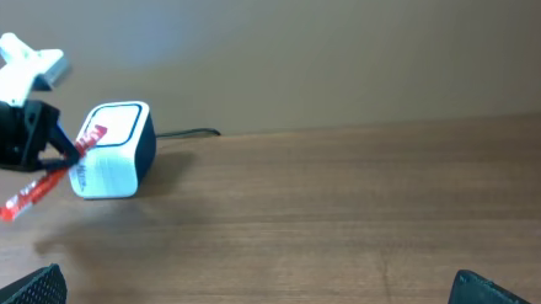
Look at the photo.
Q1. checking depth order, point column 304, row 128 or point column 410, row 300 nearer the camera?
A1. Point column 410, row 300, by the look of it.

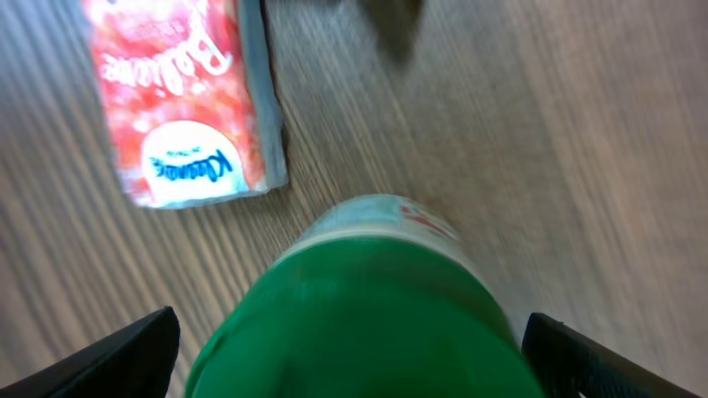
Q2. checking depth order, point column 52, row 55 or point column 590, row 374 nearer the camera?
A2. Point column 590, row 374, by the look of it.

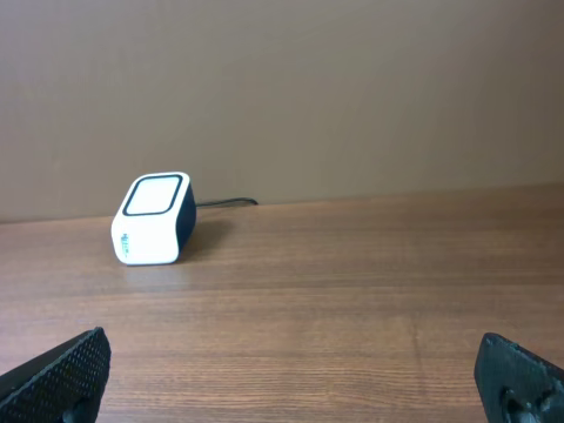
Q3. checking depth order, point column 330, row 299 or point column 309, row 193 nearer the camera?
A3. Point column 330, row 299, by the look of it.

